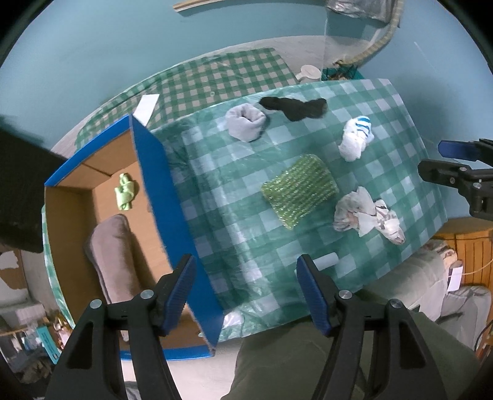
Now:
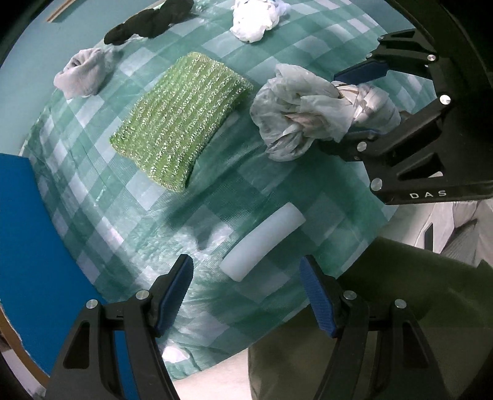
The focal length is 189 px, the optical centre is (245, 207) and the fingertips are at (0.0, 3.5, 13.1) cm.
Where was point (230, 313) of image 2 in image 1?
[284, 299]
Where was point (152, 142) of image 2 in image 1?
[287, 201]
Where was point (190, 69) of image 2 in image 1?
[314, 169]
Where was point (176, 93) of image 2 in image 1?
[304, 179]
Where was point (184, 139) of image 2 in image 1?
[302, 206]
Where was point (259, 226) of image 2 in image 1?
[317, 258]
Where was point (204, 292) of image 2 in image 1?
[277, 283]
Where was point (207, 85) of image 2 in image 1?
[319, 182]
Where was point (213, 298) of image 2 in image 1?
[280, 287]
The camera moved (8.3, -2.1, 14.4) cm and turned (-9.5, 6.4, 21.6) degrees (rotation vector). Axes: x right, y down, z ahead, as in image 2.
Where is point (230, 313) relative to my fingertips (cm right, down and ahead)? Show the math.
Same point in image 1: (284, 299)
Lens distortion: large, but it has little effect on this depth
Corrected for the turn = (284, 299) rotated by (9.5, -6.4, -21.6) degrees = (284, 247)
Shift in y = 247 - 313 = -66 px
Pixels from centre = 247 - 207 = 40 px
Depth = (focal length * move down - pixels from centre * move ahead) / shift = (189 * (-2.1) - 40 * 14.4) / (-66) = (-396.9 - 576) / (-66) = -972.9 / (-66) = 14.7 cm
Right of the camera ~ -1.3 cm
Down from the camera ~ 9.4 cm
Offset = (right, down, depth) - fingertips = (-1.3, 9.4, 14.7) - (0.0, 3.5, 13.1) = (-1.3, 5.9, 1.6) cm
If I closed now, would that point be between the fingertips? no
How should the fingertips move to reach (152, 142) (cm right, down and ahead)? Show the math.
Same point in image 1: (287, 201)
Lens distortion: too large to triangulate
Depth ~ 12.2 cm
Right of the camera ~ -6.8 cm
Down from the camera ~ -4.8 cm
Offset = (right, down, depth) - fingertips = (-6.8, -4.8, 12.2) - (0.0, 3.5, 13.1) = (-6.8, -8.3, -0.9) cm
If I closed now, would that point be between the fingertips? no
